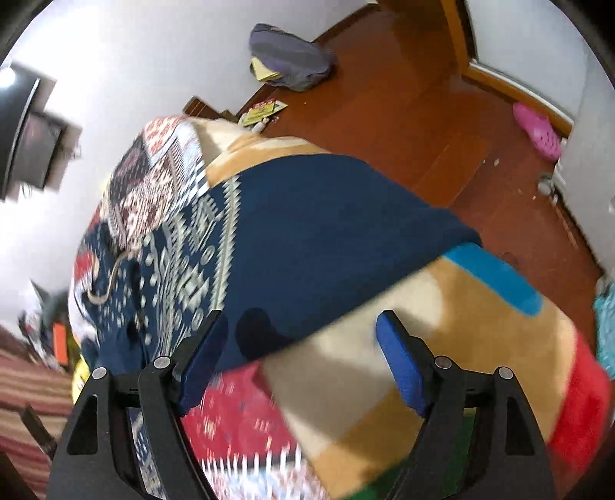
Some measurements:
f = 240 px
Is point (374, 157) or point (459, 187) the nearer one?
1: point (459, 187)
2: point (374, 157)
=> 1
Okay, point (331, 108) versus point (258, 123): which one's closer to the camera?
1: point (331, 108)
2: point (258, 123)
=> 1
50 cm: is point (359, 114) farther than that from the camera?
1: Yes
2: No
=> 1
